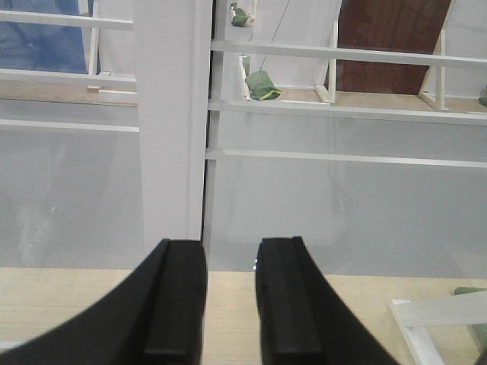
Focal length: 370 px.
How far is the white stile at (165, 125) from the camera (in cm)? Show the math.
Real size: about 7.4 cm
Edge pixels: (138, 125), (205, 125)
Size in the image = 205 - 138 = 67 px
Depth = focal length * real size / size in the image = 370 * 7.4 / 67 = 40.9 cm
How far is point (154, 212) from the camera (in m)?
0.479
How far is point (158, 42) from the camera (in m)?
0.374
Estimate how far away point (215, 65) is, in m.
0.429
